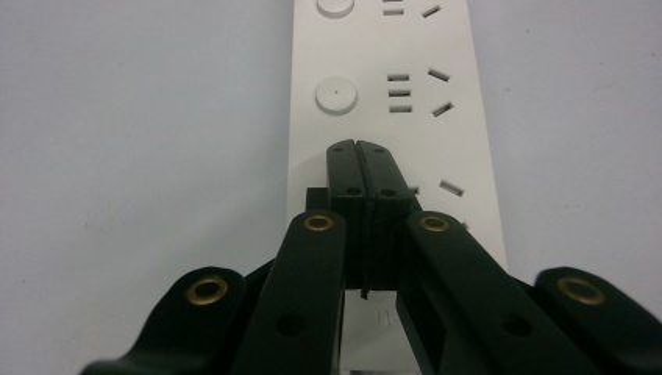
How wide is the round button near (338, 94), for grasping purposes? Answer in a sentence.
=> Measured across, the round button near (338, 94) comes to 1.5 centimetres.
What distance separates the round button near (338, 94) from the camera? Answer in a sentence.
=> From the lens, the round button near (338, 94) is about 12.4 centimetres away.
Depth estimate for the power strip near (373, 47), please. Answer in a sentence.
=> Measured from the camera, the power strip near (373, 47) is 13.1 centimetres away.
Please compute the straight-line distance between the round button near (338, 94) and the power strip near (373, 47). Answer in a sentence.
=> In the real scene, the round button near (338, 94) and the power strip near (373, 47) are separated by 2.6 centimetres, point to point.
